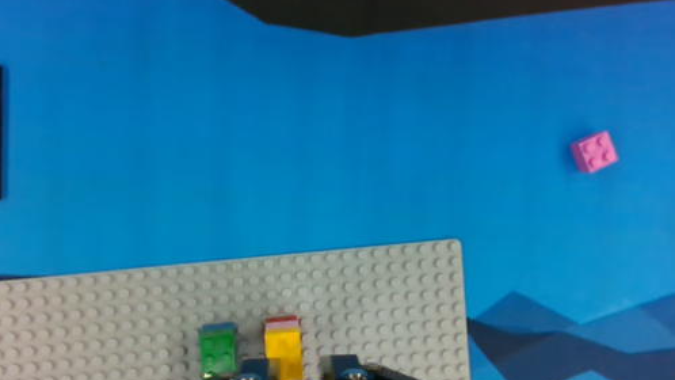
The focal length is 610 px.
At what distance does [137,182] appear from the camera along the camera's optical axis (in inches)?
11.70

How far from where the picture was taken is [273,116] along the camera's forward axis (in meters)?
0.305

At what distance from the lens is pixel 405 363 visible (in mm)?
317

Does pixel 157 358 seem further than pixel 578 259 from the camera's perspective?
No

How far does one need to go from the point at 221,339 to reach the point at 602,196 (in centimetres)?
20.9

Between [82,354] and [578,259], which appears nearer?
[82,354]

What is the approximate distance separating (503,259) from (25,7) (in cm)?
26.7

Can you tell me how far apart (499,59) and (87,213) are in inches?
8.67

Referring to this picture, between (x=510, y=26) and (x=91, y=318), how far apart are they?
0.255m

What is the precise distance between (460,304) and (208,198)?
0.461 feet

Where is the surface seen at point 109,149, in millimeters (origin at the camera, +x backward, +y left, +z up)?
(-295, 111, 20)

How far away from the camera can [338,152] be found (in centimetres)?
31.0

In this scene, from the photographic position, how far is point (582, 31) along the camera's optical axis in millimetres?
324

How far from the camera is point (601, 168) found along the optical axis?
1.075 ft

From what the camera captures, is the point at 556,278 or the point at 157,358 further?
the point at 556,278

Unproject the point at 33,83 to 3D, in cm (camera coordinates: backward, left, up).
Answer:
(-28.9, 14.6, 5.1)

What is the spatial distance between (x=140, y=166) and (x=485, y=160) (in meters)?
0.175

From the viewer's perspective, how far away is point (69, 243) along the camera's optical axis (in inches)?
11.59

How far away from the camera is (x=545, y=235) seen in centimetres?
32.6

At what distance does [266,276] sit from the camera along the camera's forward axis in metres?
0.305

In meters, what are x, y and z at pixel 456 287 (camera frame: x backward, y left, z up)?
(-0.319, -0.061, -0.050)
